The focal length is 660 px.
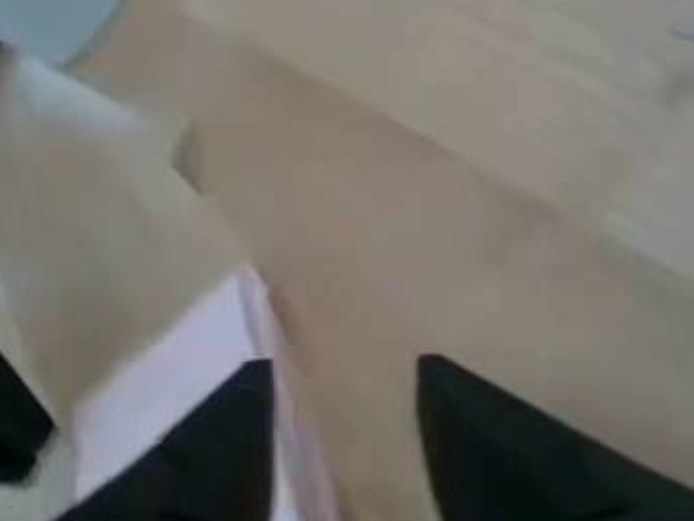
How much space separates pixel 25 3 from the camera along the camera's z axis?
277 mm

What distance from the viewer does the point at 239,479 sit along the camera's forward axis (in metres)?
0.070

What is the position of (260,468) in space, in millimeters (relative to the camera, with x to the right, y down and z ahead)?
(-11, 26, 82)

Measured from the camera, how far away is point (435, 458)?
96 millimetres

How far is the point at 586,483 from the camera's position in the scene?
66mm

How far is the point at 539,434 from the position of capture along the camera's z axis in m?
0.078

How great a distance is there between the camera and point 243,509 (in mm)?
73

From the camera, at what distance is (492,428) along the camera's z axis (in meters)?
0.080

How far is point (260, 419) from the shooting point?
83 millimetres

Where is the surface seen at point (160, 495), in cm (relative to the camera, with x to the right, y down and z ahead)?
(-1.8, 2.2, 6.1)

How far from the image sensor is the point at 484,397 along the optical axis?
8.9 cm
